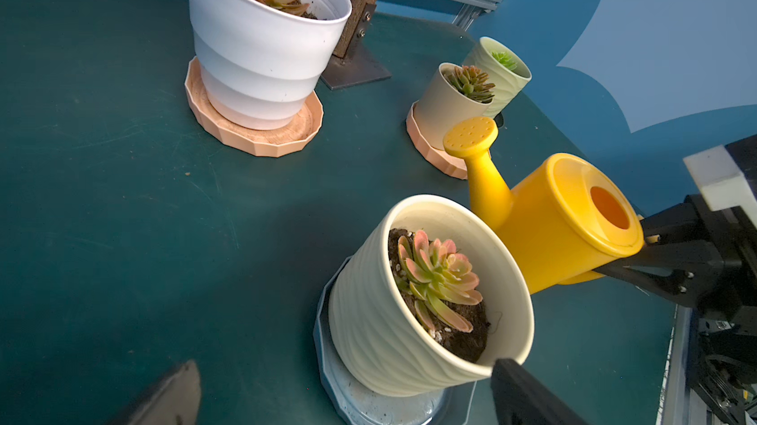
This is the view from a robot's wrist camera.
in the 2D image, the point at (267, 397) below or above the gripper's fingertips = below
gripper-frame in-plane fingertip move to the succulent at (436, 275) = right 54 mm and down 40 mm
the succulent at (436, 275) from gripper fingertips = 102 mm
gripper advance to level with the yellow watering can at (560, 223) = 127 mm
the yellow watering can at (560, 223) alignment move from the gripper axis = right 160 mm and down 40 mm
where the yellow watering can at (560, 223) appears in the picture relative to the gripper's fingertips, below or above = above
